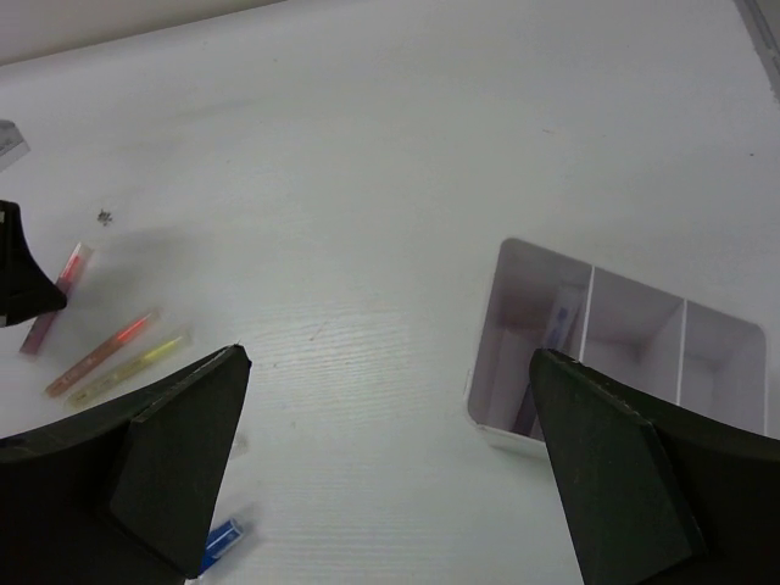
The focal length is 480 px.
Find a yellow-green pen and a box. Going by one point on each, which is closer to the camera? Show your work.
Yellow-green pen: at (155, 354), depth: about 40.9 cm
Box: at (695, 356), depth: about 30.5 cm
Depths: 30.5 < 40.9
Closer to the camera: box
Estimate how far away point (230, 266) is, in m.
0.427
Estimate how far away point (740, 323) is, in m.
0.249
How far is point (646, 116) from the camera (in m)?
0.395
